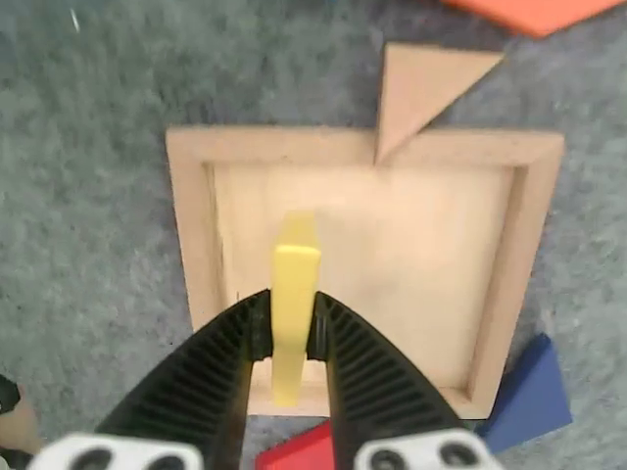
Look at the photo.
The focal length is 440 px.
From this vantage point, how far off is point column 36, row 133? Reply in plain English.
In this image, the depth of point column 36, row 133 is roughly 14.6 centimeters.
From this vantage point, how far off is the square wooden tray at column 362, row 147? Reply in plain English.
In this image, the depth of the square wooden tray at column 362, row 147 is roughly 15.2 centimeters.
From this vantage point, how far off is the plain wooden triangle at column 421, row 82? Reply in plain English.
In this image, the depth of the plain wooden triangle at column 421, row 82 is roughly 14.3 centimeters.
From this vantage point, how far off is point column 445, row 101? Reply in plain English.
In this image, the depth of point column 445, row 101 is roughly 14.6 centimeters.
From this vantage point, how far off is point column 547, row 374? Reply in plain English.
In this image, the depth of point column 547, row 374 is roughly 20.0 centimeters.
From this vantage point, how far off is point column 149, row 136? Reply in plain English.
In this image, the depth of point column 149, row 136 is roughly 15.0 centimeters.
